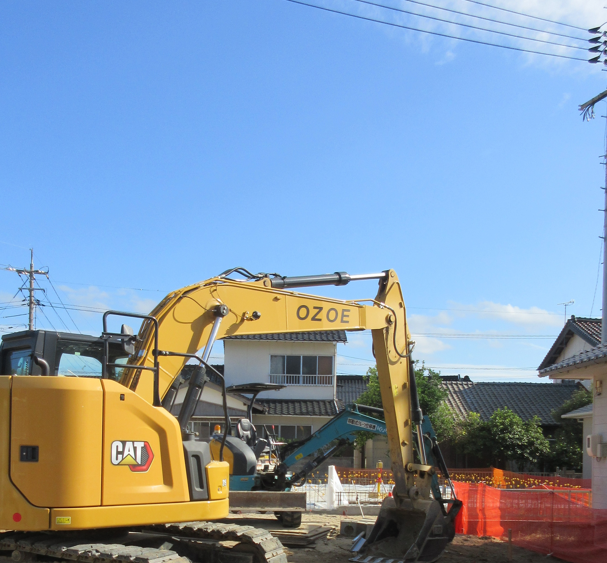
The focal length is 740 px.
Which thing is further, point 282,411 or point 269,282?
point 282,411

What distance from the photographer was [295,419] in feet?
117

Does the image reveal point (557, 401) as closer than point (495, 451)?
No

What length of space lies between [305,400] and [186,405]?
95.6 ft

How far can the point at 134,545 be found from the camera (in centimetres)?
813

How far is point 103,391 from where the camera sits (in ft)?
23.1

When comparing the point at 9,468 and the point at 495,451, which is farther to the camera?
the point at 495,451

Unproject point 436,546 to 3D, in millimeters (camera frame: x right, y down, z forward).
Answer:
(1914, 3825, 10816)

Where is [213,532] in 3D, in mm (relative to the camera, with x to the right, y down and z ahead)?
(-1000, 2796, 8229)

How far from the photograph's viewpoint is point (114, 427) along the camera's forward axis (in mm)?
7038

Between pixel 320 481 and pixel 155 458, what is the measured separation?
57.6ft

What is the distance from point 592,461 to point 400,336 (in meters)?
4.93

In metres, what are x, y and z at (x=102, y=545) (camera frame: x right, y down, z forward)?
(-1.93, 2.54, 7.07)

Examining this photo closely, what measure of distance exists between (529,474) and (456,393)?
49.0 feet

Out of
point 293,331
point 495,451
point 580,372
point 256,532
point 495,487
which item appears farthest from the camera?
point 495,451

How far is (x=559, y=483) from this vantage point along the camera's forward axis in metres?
19.9

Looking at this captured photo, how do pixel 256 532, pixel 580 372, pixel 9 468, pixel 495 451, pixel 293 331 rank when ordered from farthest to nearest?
1. pixel 495 451
2. pixel 580 372
3. pixel 293 331
4. pixel 256 532
5. pixel 9 468

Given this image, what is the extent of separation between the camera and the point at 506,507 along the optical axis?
525 inches

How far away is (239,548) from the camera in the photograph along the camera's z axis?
27.3ft

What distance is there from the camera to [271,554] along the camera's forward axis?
26.4ft

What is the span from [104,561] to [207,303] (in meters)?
3.08

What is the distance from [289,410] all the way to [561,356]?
12.8m

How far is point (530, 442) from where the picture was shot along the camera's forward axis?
29.2 meters
